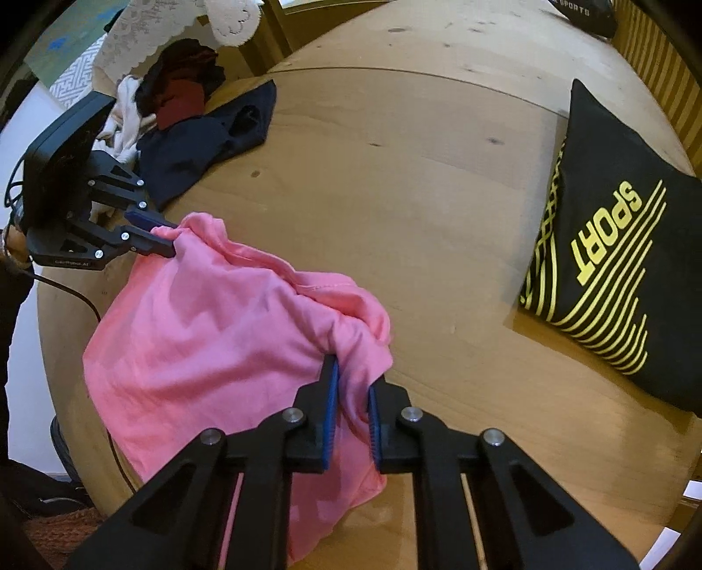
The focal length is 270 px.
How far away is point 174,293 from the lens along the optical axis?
16.2cm

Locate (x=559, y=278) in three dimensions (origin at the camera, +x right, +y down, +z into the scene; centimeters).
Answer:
(10.9, -0.7, 11.2)

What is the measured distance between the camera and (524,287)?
12.5cm

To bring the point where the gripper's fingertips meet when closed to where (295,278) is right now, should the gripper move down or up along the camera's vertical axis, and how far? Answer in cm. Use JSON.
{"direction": "up", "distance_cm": 4.4}

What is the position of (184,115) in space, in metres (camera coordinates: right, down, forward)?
(-0.238, -0.249, 0.261)

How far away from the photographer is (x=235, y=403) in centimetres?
13.3

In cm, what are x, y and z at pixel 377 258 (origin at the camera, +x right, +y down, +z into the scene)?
(1.4, -1.9, 15.1)

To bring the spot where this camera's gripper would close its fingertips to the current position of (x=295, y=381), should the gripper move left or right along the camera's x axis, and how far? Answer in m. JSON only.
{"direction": "left", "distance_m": 0.030}

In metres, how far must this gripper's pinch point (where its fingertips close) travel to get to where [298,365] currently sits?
0.03

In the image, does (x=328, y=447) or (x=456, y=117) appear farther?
(x=456, y=117)

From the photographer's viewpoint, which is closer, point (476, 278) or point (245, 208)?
point (476, 278)

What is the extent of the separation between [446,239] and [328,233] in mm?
71

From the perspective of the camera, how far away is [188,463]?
0.175 ft

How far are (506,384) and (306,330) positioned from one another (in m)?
0.10

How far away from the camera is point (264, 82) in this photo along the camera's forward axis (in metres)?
0.27

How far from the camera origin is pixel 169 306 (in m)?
0.16

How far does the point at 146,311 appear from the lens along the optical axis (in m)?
0.16

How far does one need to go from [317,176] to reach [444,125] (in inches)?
4.28

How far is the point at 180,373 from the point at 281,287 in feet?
0.29

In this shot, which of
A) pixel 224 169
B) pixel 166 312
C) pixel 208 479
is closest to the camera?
pixel 208 479

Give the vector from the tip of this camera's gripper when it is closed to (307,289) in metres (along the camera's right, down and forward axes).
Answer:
(-0.025, -0.038, 0.010)

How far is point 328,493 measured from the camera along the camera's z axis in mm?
107

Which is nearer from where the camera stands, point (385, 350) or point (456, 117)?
point (385, 350)

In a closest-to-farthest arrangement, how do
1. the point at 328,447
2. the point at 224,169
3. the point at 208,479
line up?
the point at 208,479 → the point at 328,447 → the point at 224,169

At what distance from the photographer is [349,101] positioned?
0.680 ft

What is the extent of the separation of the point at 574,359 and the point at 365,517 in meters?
0.14

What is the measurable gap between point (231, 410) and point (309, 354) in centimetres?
6.1
